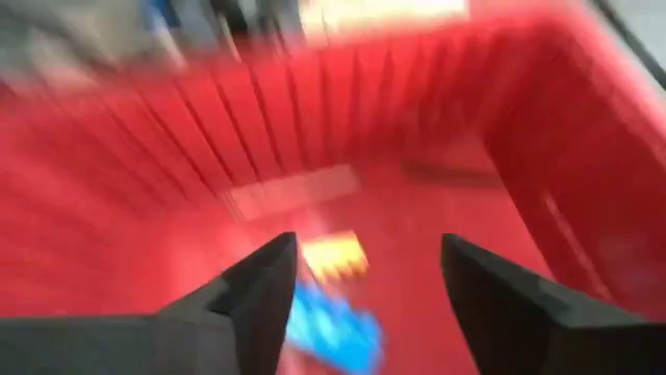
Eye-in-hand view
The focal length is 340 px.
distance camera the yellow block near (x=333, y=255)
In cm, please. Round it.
41 centimeters.
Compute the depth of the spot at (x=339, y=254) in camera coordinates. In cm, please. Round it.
41 centimeters.
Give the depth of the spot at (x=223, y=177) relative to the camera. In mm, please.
381 millimeters.
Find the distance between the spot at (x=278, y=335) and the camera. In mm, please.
83 millimeters.
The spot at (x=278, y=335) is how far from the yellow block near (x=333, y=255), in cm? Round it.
33 centimeters.
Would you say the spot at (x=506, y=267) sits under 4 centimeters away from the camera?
No.
